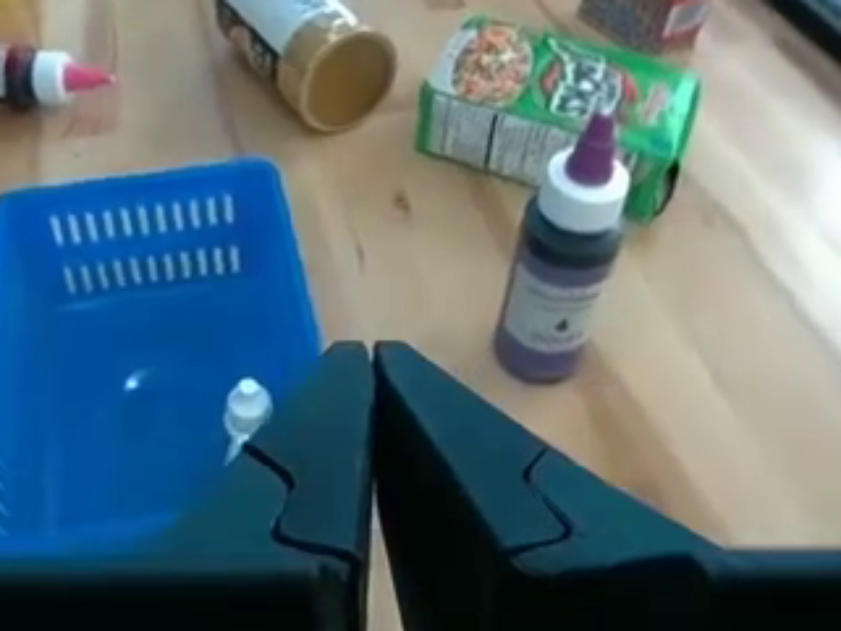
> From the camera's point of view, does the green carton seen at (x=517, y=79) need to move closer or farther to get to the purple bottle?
closer
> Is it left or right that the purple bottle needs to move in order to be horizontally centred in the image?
left
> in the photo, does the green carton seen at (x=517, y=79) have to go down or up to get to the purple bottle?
down
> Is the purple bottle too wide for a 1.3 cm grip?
yes
